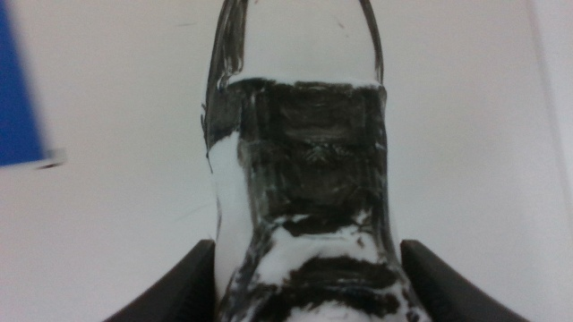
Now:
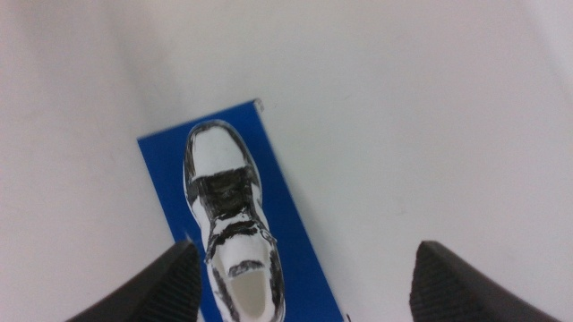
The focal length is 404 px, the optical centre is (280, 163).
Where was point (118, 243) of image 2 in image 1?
out of view
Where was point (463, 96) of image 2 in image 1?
out of view
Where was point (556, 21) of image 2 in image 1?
out of view
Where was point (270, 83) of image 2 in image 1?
out of view
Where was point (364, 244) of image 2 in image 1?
[93, 52]
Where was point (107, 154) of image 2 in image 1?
out of view
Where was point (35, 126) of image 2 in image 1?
out of view
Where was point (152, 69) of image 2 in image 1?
out of view
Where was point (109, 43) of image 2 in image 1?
out of view
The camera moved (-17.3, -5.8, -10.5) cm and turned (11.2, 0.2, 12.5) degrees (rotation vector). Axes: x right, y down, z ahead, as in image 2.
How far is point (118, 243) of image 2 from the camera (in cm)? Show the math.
Same point in image 1: out of view, so can't triangulate
Estimated depth ≈ 29.8 cm
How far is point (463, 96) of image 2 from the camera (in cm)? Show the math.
Same point in image 1: out of view, so can't triangulate
Estimated depth ≈ 36.9 cm
